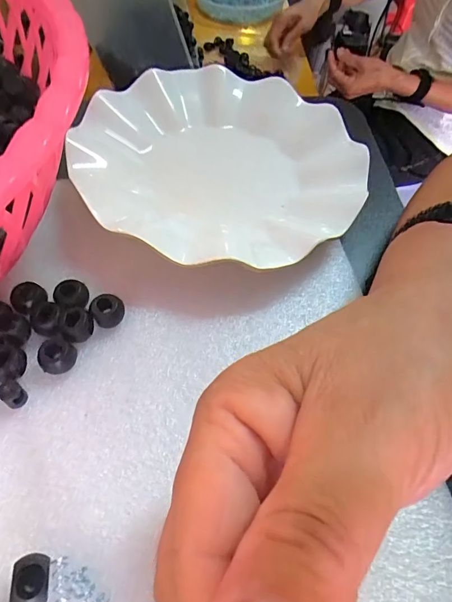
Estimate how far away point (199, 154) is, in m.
0.276
